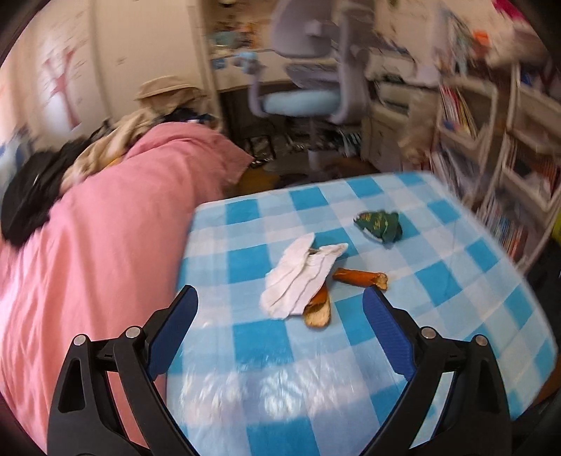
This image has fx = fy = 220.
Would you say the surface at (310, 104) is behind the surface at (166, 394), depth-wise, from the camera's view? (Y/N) Y
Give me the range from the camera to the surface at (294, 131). approximately 147.4cm
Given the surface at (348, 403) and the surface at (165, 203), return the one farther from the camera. the surface at (165, 203)
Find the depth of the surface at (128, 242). approximately 25.8cm
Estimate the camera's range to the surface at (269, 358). approximately 18.2cm
